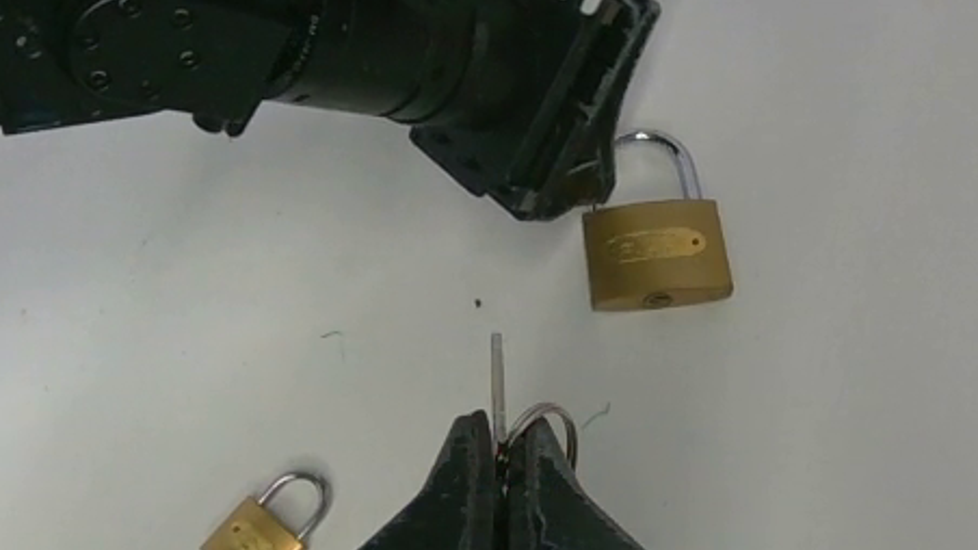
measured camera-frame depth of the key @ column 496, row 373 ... 442 millimeters.
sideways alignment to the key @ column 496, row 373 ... Left 7 millimeters.
